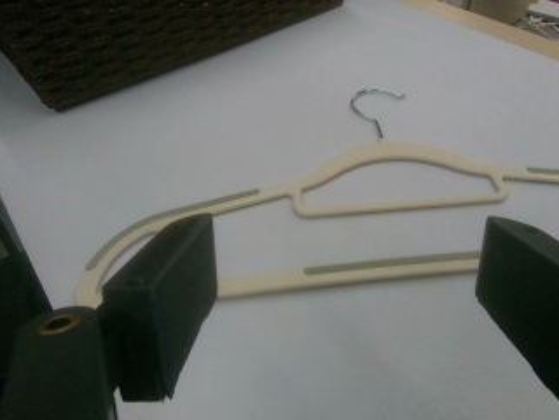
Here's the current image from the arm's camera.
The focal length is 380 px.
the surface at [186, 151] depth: 31.6 cm.
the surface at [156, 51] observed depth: 37.6 cm.
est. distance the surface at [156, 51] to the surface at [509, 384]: 38.7 cm.
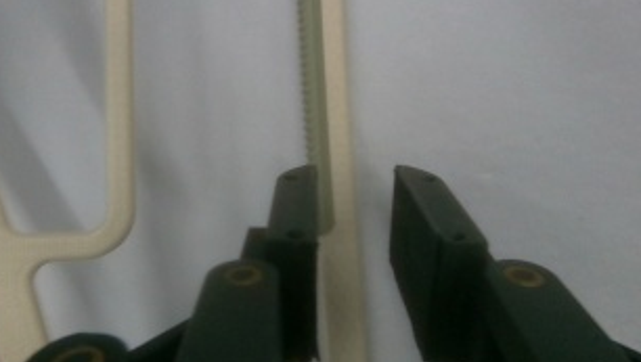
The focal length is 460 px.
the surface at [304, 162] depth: 12.3 cm.
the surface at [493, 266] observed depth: 7.2 cm.
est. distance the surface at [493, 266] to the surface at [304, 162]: 6.2 cm.
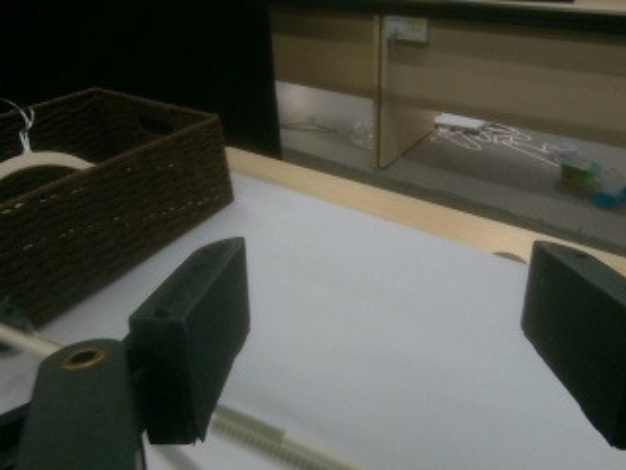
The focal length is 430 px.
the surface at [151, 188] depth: 48.0 cm.
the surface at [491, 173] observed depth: 194.6 cm.
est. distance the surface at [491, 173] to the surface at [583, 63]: 68.0 cm.
